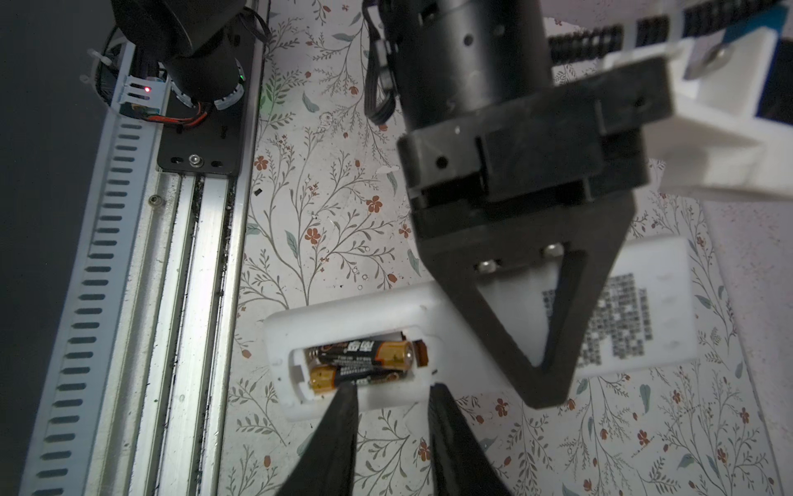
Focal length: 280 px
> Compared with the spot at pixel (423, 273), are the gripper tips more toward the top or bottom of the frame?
bottom
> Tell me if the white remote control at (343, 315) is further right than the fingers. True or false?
false
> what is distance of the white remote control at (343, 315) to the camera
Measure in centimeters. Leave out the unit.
11.9
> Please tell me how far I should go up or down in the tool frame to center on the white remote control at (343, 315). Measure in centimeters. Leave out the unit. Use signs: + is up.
0.7
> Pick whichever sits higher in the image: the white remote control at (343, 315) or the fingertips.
the white remote control at (343, 315)
